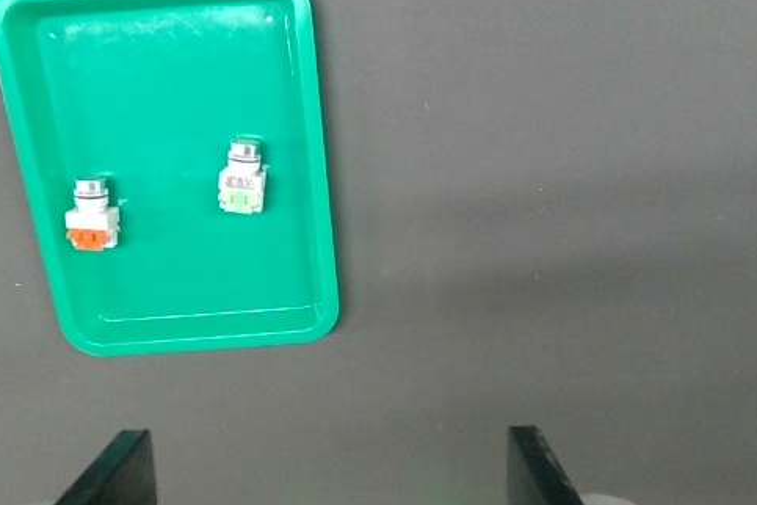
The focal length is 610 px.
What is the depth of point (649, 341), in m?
0.616
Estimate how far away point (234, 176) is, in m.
0.529
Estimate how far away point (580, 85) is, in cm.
54.0
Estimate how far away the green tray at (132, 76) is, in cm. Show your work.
Actual size ≈ 26.4 cm
Edges: (24, 175), (324, 148)
Size in pixels = √((324 - 24)² + (175 - 148)²) = 301 px
Distance = focal length · actual size / size in pixels = 610 · 26.4 / 301 = 53.5 cm
